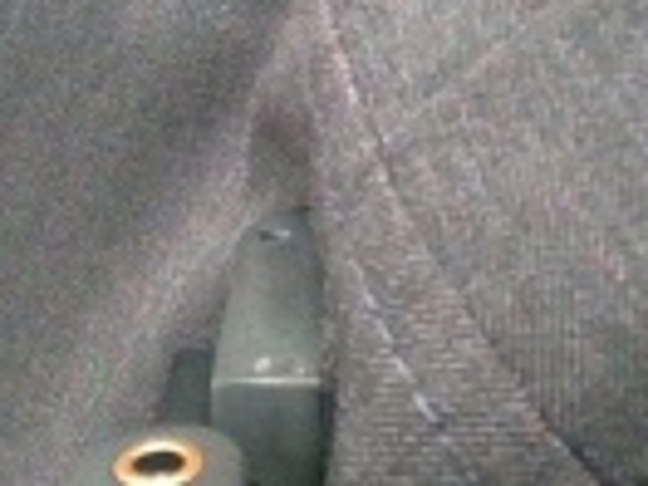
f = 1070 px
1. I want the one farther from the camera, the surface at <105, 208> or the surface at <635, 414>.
The surface at <105, 208>
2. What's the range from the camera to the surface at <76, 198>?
13.2 cm
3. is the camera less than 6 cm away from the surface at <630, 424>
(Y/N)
N
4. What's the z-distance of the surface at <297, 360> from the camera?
8.0 cm
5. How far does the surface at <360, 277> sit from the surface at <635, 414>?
2.3 cm
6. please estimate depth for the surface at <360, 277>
8.2 cm
